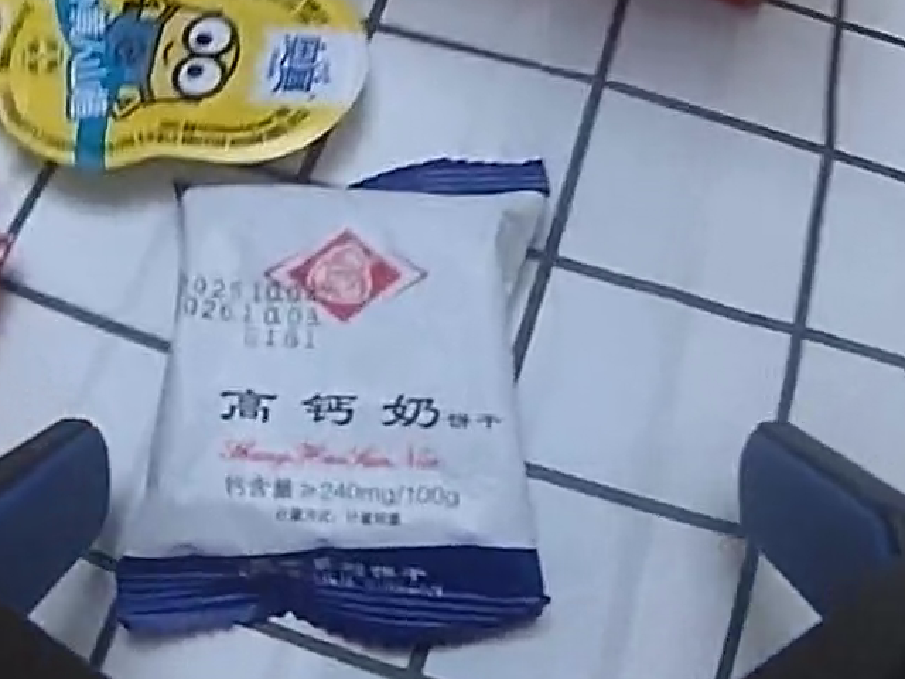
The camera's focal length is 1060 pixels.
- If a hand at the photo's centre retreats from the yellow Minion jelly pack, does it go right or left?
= right
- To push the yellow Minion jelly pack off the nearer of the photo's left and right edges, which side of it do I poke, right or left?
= right
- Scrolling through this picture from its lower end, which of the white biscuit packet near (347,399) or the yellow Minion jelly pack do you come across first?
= the white biscuit packet
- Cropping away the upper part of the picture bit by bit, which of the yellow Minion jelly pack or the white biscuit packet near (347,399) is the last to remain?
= the white biscuit packet
